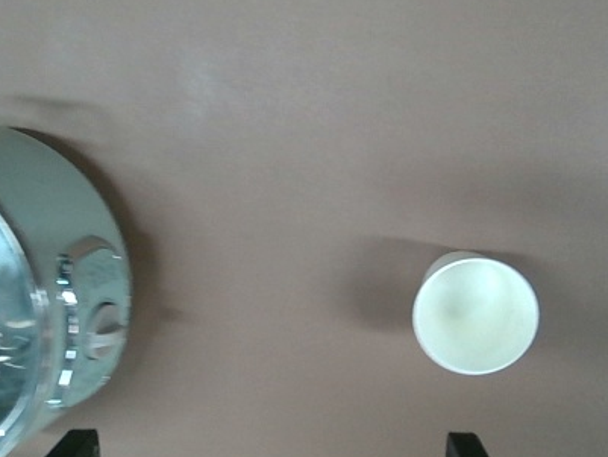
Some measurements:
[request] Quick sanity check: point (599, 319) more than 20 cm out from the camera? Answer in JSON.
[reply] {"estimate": true}
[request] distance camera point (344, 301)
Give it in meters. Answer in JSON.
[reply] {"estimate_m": 0.469}
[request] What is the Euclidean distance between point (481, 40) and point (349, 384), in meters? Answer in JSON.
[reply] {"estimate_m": 0.284}
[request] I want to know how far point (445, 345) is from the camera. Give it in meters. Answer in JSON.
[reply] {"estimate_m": 0.386}
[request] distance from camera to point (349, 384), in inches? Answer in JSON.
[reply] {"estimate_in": 18.8}
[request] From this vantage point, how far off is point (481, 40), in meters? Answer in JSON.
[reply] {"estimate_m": 0.426}
